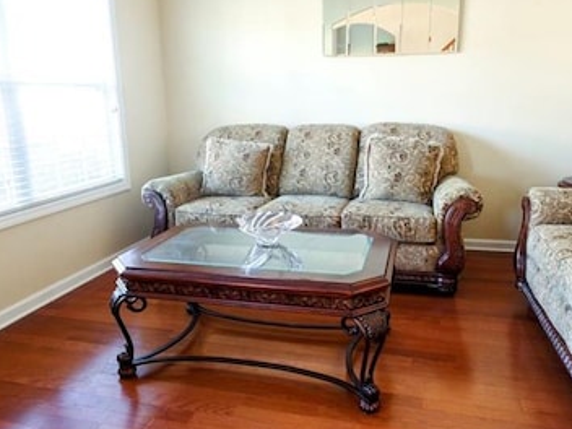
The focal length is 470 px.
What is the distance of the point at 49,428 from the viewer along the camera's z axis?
1.79 metres

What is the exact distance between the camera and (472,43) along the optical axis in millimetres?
3256

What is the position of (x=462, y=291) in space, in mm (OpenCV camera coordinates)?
(1065, 462, 2849)

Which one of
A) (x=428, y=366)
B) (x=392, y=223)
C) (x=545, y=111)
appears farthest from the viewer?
(x=545, y=111)

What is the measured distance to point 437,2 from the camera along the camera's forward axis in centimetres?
321

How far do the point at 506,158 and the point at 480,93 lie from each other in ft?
1.66

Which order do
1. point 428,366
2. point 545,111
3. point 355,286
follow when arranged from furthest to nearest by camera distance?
point 545,111 → point 428,366 → point 355,286

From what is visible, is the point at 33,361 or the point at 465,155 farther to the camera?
the point at 465,155

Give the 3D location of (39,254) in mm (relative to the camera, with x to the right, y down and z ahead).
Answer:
(-1435, 229, 2821)

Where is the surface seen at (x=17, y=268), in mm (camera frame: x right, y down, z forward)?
(-1483, 297, 2673)

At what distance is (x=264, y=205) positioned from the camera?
3.17 metres

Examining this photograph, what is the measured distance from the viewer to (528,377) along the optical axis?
6.56ft

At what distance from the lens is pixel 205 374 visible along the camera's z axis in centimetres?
210

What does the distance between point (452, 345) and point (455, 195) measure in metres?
0.84

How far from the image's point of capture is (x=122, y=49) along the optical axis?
11.3ft

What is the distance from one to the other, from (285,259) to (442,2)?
2322 millimetres

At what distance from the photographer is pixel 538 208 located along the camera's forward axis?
2.49 meters

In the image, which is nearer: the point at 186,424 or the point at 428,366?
the point at 186,424

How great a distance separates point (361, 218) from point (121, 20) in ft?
7.42

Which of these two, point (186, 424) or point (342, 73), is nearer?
point (186, 424)

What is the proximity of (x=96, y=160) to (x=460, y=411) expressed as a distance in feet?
8.99

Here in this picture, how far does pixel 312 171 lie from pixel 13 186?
186cm

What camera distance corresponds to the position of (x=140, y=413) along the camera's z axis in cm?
185
